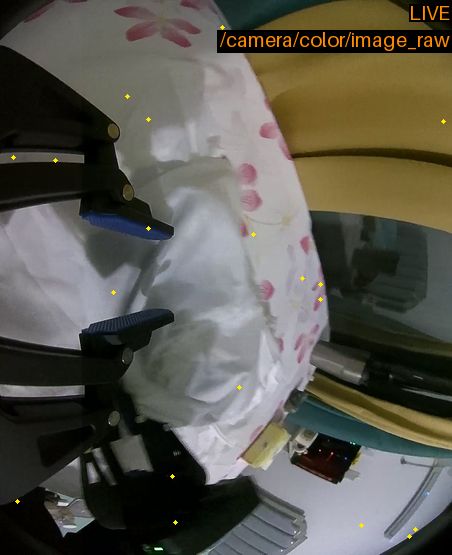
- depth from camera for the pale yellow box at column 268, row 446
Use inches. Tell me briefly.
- Its depth is about 13.9 inches.
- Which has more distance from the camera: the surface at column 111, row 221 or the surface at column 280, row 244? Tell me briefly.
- That's the surface at column 280, row 244.
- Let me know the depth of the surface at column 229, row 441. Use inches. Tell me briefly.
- 12.0 inches from the camera.
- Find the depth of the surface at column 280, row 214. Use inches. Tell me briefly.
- 11.5 inches, roughly.
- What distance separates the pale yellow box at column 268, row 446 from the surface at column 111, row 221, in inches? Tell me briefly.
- approx 19.9 inches
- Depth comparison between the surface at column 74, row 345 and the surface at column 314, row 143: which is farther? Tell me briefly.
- The surface at column 314, row 143 is the farther one.
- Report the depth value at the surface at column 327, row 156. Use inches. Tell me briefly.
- It's 9.5 inches away.
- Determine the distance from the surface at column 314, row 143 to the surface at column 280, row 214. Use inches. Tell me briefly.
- Around 4.9 inches, point to point.
